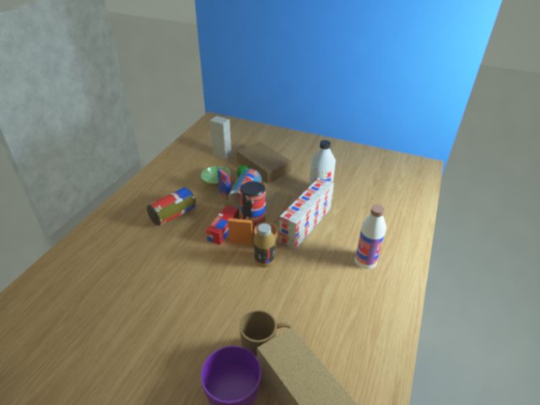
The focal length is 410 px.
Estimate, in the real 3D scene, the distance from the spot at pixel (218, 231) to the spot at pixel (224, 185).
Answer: 18.9cm.
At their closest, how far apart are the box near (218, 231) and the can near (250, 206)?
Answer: 0.8cm.
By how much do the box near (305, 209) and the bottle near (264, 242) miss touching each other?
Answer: 4.9cm.
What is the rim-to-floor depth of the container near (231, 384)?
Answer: 5.6cm.
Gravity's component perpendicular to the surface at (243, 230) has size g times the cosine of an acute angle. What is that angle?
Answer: 90 deg.
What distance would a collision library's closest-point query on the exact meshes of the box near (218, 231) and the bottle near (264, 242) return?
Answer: 10.2cm.
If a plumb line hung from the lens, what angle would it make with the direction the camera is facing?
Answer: 51 deg.
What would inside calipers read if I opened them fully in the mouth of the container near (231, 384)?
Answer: 10.3cm.
